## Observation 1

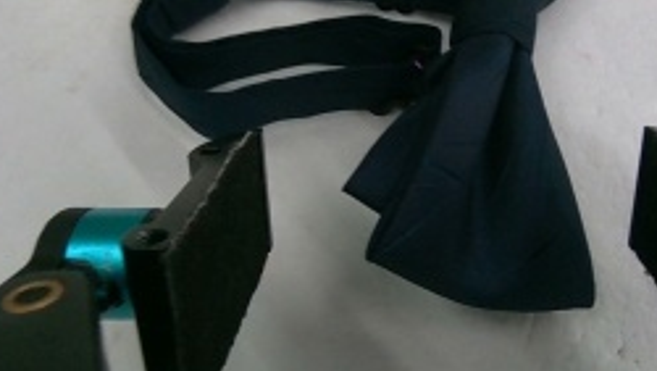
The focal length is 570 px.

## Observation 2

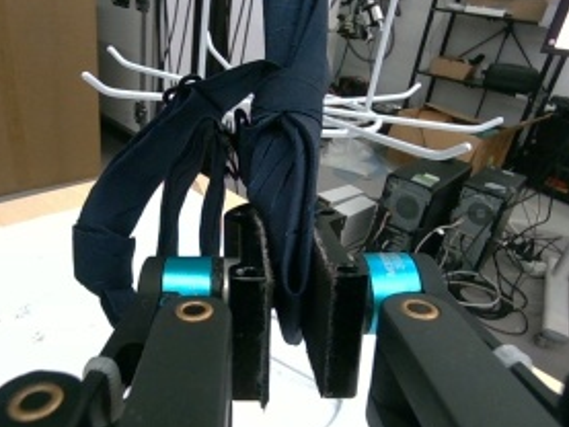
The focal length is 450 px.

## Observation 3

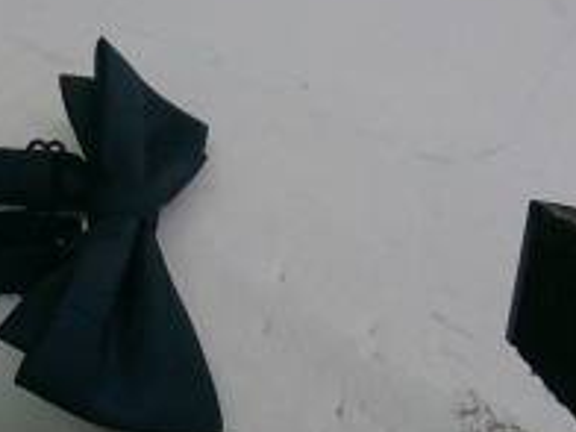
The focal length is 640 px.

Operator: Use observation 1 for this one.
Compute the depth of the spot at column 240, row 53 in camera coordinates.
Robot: About 14.5 centimetres.
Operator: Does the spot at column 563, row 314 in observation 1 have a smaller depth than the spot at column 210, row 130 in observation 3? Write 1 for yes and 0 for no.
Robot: 1
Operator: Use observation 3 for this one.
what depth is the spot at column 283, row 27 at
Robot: About 29.2 centimetres.
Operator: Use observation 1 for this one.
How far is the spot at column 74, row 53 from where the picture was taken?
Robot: About 15.9 centimetres.
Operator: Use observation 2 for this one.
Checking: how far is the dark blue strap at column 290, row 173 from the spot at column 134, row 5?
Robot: About 223.0 centimetres.
